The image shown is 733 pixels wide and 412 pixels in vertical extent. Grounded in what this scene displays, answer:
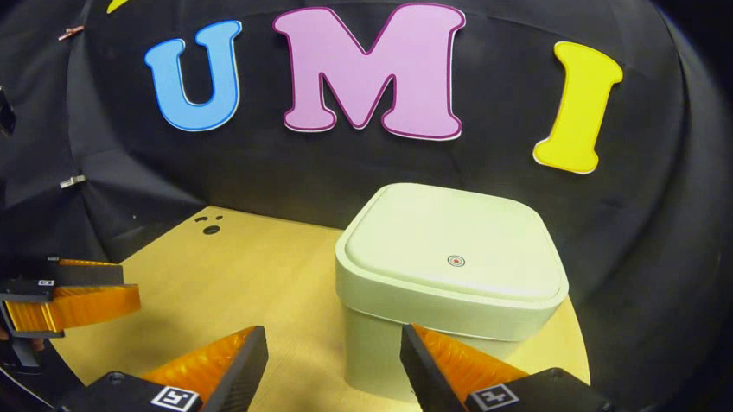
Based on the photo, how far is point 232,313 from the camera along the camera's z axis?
428 mm

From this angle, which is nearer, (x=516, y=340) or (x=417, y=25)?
(x=516, y=340)

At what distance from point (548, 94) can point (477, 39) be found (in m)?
0.17

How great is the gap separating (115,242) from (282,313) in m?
0.84

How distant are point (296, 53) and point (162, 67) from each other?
38.2 centimetres

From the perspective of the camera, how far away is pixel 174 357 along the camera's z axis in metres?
0.30

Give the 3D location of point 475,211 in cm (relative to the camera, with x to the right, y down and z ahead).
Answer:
(12.0, 0.6, 29.0)

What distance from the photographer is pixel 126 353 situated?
0.896 feet

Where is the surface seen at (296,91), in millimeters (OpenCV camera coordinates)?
(-134, -262, 501)

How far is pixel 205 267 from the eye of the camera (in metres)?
0.55

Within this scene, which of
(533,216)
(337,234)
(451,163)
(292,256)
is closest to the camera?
(533,216)

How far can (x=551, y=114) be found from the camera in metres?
0.41

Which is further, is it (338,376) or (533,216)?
(338,376)

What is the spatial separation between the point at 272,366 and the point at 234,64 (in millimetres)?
652

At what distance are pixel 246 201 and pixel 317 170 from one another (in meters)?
0.28

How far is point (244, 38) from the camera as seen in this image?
43.8 centimetres

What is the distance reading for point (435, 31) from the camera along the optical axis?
1.235 ft

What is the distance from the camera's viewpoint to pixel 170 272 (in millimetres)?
515

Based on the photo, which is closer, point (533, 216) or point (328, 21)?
point (533, 216)

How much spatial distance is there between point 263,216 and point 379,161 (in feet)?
1.41

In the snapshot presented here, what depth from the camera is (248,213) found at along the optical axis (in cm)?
80.9

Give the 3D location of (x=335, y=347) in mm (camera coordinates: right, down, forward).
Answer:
(-42, 249, 380)

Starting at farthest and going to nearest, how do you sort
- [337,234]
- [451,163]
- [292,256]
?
[337,234]
[292,256]
[451,163]
